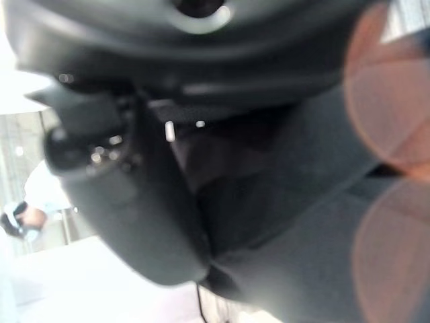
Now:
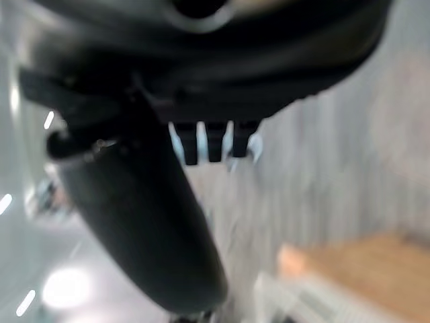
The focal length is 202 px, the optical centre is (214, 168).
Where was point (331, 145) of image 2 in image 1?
hidden
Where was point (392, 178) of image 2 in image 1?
hidden
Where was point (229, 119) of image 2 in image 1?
on the gripper
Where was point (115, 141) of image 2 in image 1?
on the gripper
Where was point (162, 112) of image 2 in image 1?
on the gripper
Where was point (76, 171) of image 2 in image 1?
on the gripper
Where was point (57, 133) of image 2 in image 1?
on the gripper
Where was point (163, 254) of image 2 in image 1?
on the gripper
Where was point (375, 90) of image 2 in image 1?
hidden
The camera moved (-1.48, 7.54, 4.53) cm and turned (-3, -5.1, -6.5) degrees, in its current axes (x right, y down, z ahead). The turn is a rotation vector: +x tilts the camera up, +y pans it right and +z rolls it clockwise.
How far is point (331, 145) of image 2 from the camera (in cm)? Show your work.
In image 1: hidden, so can't triangulate
Depth by eye ≈ 97.0 cm
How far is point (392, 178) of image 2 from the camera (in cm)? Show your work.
In image 1: hidden, so can't triangulate
Depth by eye ≈ 72.6 cm
